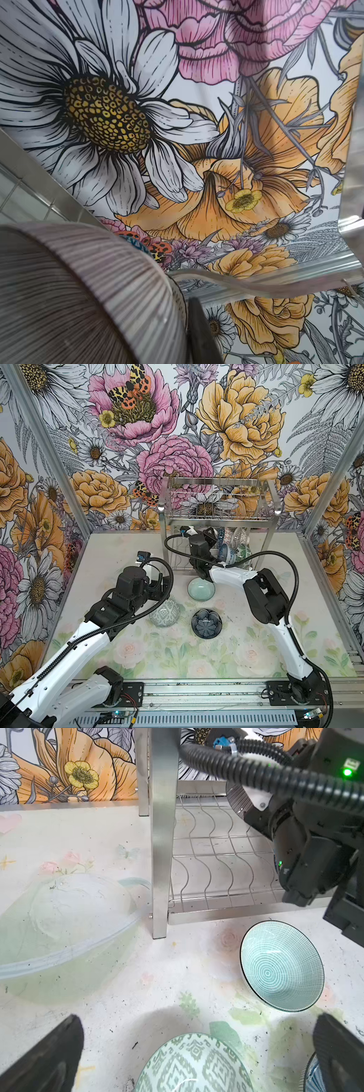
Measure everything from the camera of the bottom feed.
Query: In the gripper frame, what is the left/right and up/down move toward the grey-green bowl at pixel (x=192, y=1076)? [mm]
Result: Left 7 millimeters and down 208 millimeters.
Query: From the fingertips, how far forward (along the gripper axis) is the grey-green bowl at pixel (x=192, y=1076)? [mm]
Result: 95 millimeters.
